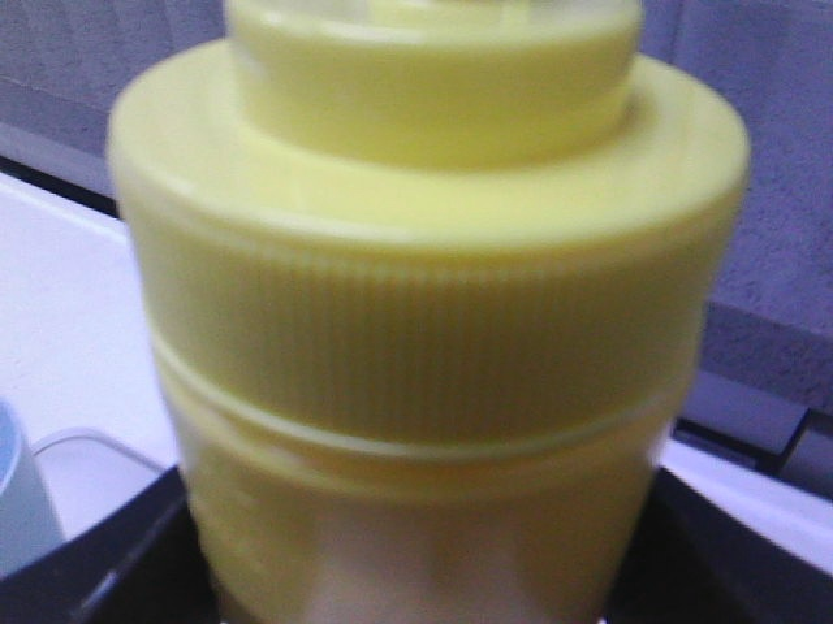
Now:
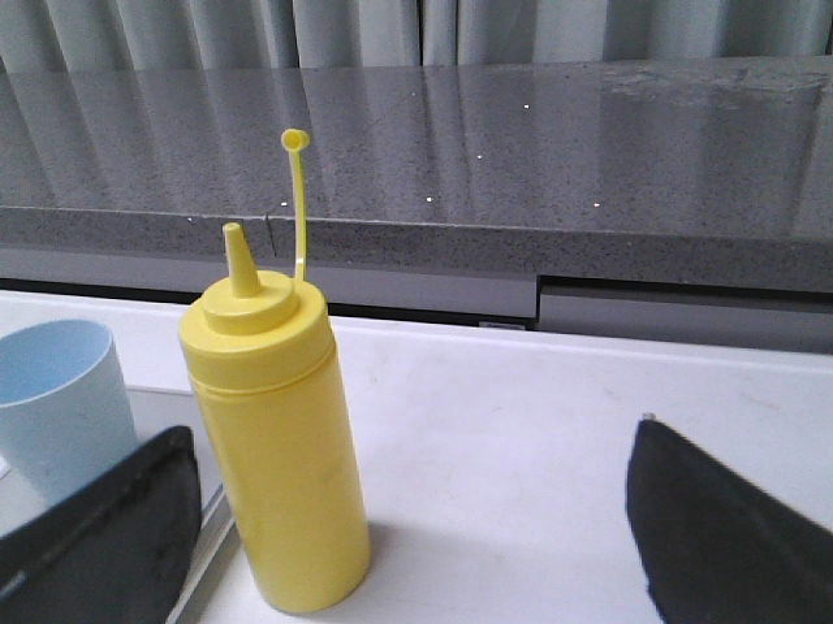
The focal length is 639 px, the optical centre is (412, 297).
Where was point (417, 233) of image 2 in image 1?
hidden
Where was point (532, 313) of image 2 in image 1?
[779, 447]
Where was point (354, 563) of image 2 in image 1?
out of view
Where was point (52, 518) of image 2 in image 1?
on the gripper
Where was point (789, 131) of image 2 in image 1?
out of view
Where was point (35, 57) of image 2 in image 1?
out of view
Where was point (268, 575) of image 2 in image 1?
out of view
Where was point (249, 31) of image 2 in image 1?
out of view
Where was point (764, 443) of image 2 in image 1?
out of view
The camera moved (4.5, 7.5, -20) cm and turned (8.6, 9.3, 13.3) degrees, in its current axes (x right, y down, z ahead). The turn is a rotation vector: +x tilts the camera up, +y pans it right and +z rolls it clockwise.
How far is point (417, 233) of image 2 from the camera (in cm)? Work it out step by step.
Match in image 1: hidden, so can't triangulate
Depth ≈ 50.6 cm
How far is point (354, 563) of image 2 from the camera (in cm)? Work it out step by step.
Match in image 1: out of view, so can't triangulate
Depth ≈ 31.9 cm
